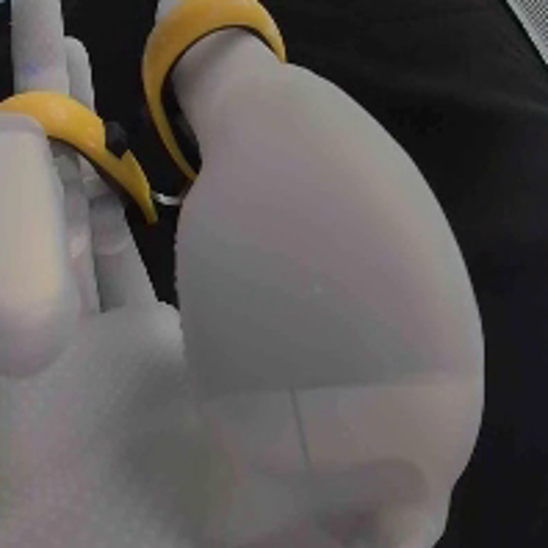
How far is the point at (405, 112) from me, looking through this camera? I'd estimate 93.6 cm.
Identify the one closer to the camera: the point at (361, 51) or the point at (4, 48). That's the point at (4, 48).
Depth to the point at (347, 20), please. 95.2 cm, roughly.
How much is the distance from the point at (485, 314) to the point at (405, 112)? Straight line: 45.0 cm.
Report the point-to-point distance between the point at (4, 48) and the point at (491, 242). Roughly 127.4 cm in a straight line.
